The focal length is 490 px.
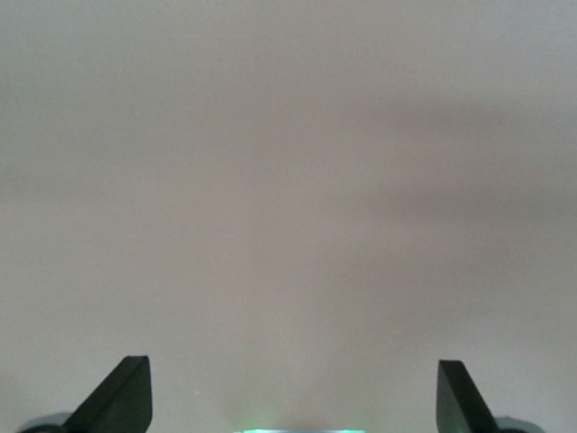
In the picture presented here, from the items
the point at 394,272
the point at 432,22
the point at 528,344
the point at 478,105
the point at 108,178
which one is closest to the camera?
the point at 432,22

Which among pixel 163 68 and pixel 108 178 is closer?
pixel 163 68

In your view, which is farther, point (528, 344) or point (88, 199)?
point (528, 344)

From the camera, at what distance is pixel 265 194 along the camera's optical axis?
1.884 ft

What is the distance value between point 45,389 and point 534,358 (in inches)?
26.63

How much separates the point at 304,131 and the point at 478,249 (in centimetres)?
26.9

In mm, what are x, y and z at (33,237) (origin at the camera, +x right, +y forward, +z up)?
(-297, 598, -24)

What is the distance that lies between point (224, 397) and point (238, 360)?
6.7 centimetres

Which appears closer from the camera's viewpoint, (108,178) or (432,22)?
(432,22)

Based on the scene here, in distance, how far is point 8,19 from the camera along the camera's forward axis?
49.9 cm

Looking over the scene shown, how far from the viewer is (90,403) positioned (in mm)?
128

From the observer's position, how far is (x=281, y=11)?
1.613 ft

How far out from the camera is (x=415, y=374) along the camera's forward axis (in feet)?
2.251

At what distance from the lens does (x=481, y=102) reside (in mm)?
527

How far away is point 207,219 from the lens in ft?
1.930

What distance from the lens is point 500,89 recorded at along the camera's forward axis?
1.711ft

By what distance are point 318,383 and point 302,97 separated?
399 mm

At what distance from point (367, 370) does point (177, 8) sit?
1.695 feet

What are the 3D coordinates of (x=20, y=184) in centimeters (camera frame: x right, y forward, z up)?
(-29.9, 57.1, 3.7)

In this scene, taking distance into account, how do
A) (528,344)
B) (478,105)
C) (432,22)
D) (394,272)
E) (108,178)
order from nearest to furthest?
(432,22)
(478,105)
(108,178)
(394,272)
(528,344)

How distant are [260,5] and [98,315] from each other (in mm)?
427

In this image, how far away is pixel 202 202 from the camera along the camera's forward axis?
579 millimetres

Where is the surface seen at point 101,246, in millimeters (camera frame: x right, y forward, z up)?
(-221, 603, -34)
